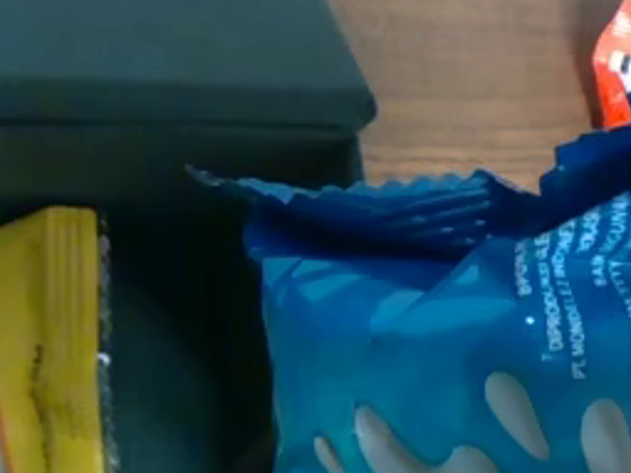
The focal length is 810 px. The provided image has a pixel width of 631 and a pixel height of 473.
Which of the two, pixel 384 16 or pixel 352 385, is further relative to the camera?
pixel 384 16

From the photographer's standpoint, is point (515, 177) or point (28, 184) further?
point (515, 177)

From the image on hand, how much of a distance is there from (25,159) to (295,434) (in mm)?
74

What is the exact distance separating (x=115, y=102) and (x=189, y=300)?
0.078 m

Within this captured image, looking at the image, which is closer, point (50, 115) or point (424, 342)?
point (424, 342)

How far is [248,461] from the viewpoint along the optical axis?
82mm

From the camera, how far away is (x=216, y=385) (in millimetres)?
195

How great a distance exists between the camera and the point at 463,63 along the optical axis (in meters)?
0.259

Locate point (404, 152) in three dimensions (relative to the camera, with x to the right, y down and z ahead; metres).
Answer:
(0.027, -0.025, 0.242)

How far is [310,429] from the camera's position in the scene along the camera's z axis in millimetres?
72

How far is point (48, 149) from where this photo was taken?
0.418 feet

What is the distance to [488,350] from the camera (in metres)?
0.062

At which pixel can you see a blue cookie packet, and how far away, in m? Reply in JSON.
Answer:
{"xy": [491, 370], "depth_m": 0.062}

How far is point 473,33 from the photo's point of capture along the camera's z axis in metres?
0.263

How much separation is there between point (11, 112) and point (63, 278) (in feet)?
0.121

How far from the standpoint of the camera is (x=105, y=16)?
132 mm

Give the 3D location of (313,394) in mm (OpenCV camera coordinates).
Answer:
(0, 13, 72)
